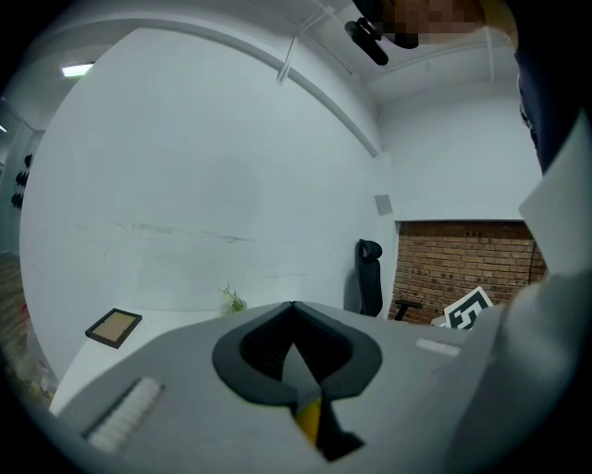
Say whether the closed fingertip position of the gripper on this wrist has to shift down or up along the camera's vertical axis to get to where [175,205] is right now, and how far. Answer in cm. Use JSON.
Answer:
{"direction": "up", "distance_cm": 15.0}

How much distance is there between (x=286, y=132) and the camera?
24.60 inches

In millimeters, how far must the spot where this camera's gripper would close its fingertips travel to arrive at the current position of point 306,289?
674

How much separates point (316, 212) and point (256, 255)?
405 mm

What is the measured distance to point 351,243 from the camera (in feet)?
3.27

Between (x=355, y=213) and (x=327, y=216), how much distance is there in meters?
0.35

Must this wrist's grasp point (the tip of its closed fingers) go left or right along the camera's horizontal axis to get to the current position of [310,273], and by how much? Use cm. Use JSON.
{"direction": "right", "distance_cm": 7.7}

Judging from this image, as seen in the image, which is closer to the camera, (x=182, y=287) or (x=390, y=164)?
(x=182, y=287)

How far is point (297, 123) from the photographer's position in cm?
66.7

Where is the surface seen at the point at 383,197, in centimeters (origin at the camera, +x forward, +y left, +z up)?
(121.4, -86.9, 37.0)

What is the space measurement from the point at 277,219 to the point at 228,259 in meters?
0.27

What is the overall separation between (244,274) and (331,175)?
0.76 m

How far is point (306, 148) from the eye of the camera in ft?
2.33

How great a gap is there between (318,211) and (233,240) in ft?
1.58

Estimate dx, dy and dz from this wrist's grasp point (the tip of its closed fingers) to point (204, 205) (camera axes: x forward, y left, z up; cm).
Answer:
(32.4, 32.2, 15.6)

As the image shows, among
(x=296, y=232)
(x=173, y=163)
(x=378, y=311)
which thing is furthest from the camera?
(x=378, y=311)

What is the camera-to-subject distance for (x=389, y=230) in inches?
49.10

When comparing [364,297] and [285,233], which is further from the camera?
[364,297]

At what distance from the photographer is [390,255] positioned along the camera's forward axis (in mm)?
1214

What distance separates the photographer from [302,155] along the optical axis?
2.278 feet

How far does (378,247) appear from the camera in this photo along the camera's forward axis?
1061mm

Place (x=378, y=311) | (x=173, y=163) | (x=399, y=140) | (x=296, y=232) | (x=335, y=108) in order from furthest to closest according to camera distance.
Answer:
(x=399, y=140), (x=378, y=311), (x=335, y=108), (x=296, y=232), (x=173, y=163)

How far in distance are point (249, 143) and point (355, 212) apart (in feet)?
2.86

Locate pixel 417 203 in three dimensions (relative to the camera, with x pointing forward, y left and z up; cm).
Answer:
(109.8, -121.0, 31.6)

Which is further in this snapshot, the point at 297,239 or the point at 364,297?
the point at 364,297

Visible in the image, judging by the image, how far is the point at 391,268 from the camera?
48.96 inches

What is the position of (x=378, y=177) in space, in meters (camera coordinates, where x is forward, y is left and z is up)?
(1.289, -0.889, 0.615)
